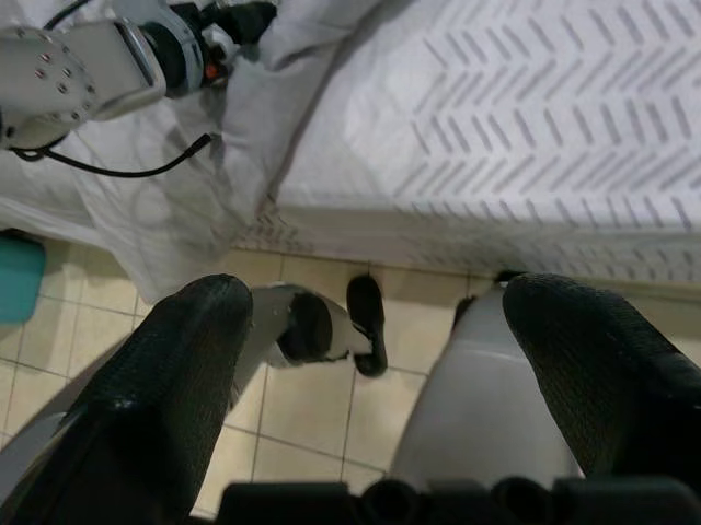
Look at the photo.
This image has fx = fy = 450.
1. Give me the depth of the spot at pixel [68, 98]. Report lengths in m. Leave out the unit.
0.254
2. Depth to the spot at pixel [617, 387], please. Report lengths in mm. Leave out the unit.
67
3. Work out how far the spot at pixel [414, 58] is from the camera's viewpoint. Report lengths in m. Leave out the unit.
0.376
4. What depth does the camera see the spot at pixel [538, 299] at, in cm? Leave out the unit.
9.1
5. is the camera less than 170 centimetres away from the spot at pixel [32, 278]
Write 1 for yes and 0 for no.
1
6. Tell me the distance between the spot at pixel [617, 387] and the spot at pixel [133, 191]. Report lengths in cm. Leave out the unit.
45.9
